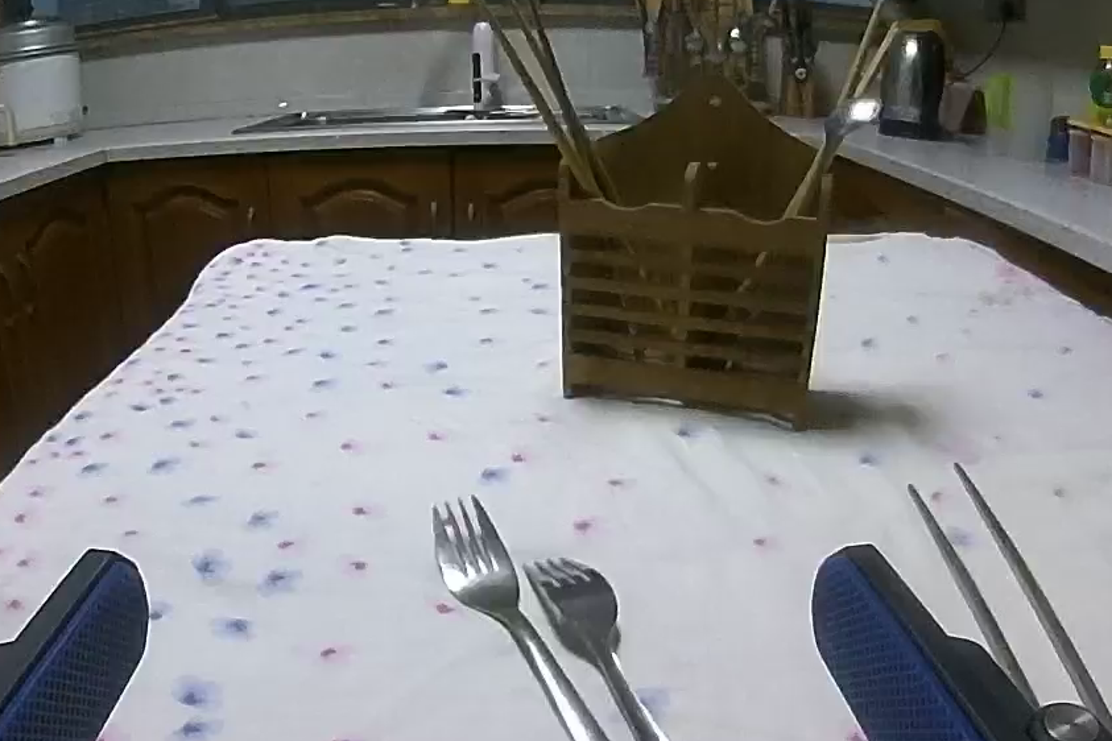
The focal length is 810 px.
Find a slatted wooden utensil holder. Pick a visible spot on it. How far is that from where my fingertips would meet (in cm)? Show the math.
Where the fingertips would meet: pixel (480, 534), depth ≈ 13.1 cm
Slatted wooden utensil holder: pixel (691, 290), depth ≈ 42.9 cm
Forward = object depth - fingertip depth = 42.9 - 13.1 = 29.8 cm
Right of the fingertips ≈ 11.3 cm
Down from the fingertips ≈ -5.2 cm
Distance = √(forward² + right² + down²) = √(29.8² + 11.3² + (-5.2)²) = 32.3 cm
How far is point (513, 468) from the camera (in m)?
0.394
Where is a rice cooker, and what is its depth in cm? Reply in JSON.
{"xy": [32, 58], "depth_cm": 159.5}
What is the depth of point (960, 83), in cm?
163.3
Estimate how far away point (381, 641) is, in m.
0.274
